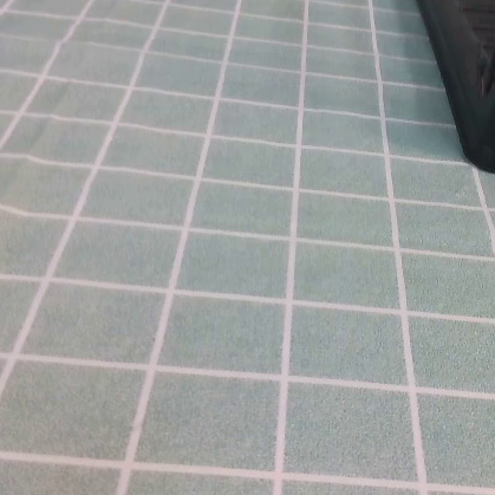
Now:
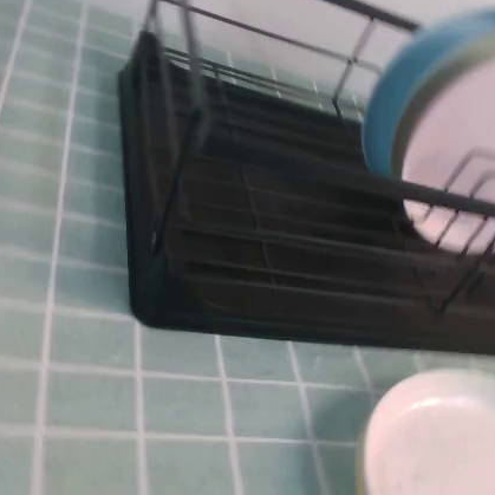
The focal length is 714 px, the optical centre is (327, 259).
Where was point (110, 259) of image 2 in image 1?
[436, 117]
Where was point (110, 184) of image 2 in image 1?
[421, 58]
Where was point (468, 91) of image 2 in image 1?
out of view
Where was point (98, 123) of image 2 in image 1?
[398, 12]
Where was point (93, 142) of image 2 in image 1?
[397, 27]
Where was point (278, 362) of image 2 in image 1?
out of view
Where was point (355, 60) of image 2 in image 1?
out of view
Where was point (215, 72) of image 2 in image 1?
out of view
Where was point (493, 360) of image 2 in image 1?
out of view
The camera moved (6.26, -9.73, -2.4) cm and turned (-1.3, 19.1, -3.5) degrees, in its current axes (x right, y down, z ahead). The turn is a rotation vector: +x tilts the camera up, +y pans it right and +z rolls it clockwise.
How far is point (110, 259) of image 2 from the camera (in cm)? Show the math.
Same point in image 1: (436, 117)
Lens distortion: small
Without the rotation = (436, 117) rotated by (1.3, -19.1, 3.5) degrees = (205, 99)
Disparity in y = 99 − 259 = -160 px
Pixels from centre = 99 − 259 = -160 px
Depth = (focal length × move down − pixels from centre × move ahead) / disparity = (714 × (-9.73) − (-160) × (-2.4)) / (-160) = (-6947.22 − 384) / (-160) = -7331.22 / (-160) = 45.8 cm
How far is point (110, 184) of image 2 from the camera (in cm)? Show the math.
Same point in image 1: (421, 58)
Lens distortion: small
Without the rotation = (421, 58) rotated by (1.3, -19.1, 3.5) degrees = (193, 37)
Disparity in y = 37 − 184 = -147 px
Pixels from centre = 37 − 259 = -222 px
Depth = (focal length × move down − pixels from centre × move ahead) / disparity = (714 × (-9.73) − (-222) × (-2.4)) / (-147) = (-6947.22 − 532.8) / (-147) = -7480.02 / (-147) = 50.9 cm
